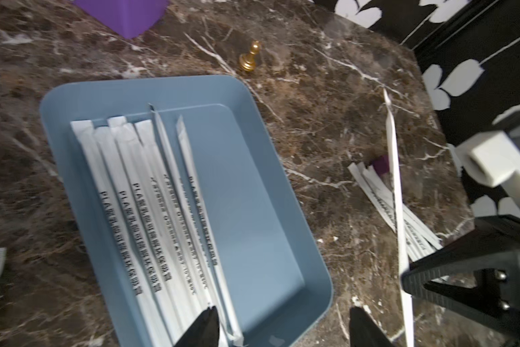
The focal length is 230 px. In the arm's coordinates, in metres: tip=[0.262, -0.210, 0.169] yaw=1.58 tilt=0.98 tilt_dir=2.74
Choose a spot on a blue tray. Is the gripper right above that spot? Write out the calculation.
Blue tray: at (278, 280)
Going straight down, the gripper lands at: (199, 303)
Offset right in the image ≈ 0.089 m
Offset up in the image ≈ 0.020 m
Image right, in the arm's axes = (cos(yaw), sin(yaw)) = (cos(1.58), sin(1.58)) = (-0.009, 1.000)
Image up, in the arm's axes = (-sin(yaw), cos(yaw)) = (-1.000, -0.009)
Move = offset right × image right + offset up × image up = 0.089 × (-0.009, 1.000) + 0.020 × (-1.000, -0.009) = (-0.021, 0.089) m
Target = tip + move = (0.262, -0.210) + (-0.021, 0.089) = (0.241, -0.121) m
Distance to move = √((-0.021)² + 0.089²) = 0.091 m
Lined up (within 0.02 m)? 0.091 ≥ 0.02, so no
